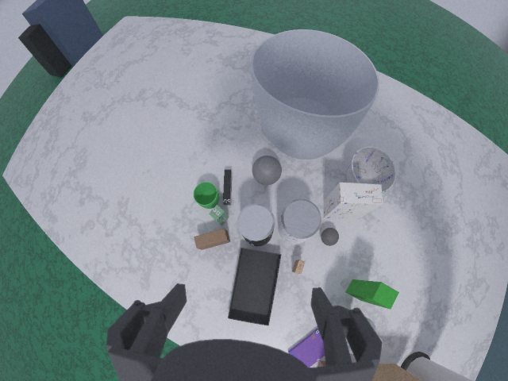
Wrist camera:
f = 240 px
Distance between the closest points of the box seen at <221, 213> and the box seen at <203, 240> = 0.016 m
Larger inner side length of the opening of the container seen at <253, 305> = 0.149 m
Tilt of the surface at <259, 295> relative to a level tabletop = 0 degrees
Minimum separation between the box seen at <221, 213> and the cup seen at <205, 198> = 0.014 m
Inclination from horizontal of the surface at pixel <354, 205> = 88 degrees
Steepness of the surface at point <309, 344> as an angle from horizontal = 1 degree
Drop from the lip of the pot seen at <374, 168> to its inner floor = 0.066 m
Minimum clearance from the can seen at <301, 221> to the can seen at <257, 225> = 0.012 m
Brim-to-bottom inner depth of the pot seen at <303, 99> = 0.212 m
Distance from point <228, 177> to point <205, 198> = 0.073 m
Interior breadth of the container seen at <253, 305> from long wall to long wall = 0.082 m
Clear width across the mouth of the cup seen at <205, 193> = 0.050 m
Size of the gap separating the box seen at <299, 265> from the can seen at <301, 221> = 0.035 m
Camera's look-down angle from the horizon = 72 degrees
